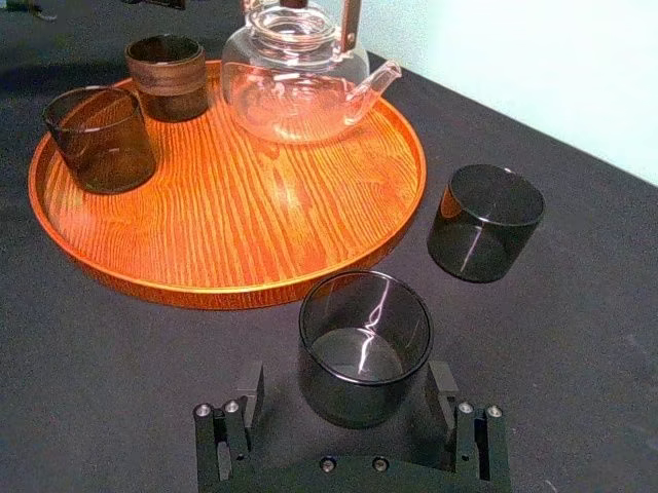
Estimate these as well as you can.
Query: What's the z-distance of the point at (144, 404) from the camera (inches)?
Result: 8.5in
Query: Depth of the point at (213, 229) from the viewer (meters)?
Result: 0.303m
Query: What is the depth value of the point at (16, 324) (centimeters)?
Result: 24.3cm
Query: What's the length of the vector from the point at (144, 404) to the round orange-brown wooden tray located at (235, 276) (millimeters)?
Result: 94mm
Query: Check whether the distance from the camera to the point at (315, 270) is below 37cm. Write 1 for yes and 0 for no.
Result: 1
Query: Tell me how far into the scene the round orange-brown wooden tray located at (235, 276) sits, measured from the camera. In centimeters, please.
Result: 27.4cm
